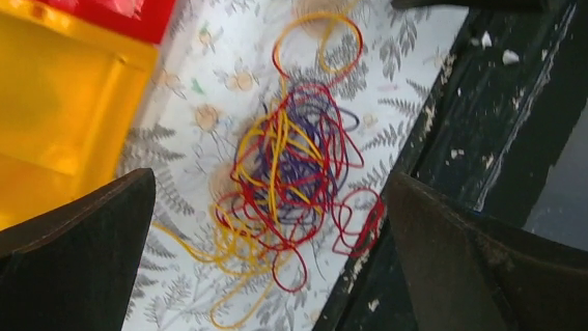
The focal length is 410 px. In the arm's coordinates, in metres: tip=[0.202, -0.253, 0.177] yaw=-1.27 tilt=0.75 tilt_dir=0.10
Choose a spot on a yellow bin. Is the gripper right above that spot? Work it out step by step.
Yellow bin: at (48, 85)
Where the gripper would land: (233, 123)
Error right in the image ≈ -0.128 m
Error up in the image ≈ 0.029 m
Image right, in the arm's axes = (cos(yaw), sin(yaw)) = (cos(-1.27), sin(-1.27)) = (0.296, -0.955)
Image up, in the arm's axes = (-sin(yaw), cos(yaw)) = (0.955, 0.296)
Move = error right × image right + error up × image up = -0.128 × (0.296, -0.955) + 0.029 × (0.955, 0.296) = (-0.010, 0.131) m
New position = tip + move = (0.202, -0.253) + (-0.010, 0.131) = (0.192, -0.122) m
Length of the move = √((-0.010)² + 0.131²) = 0.131 m
Lined up (within 0.02 m)? 0.131 ≥ 0.02, so no
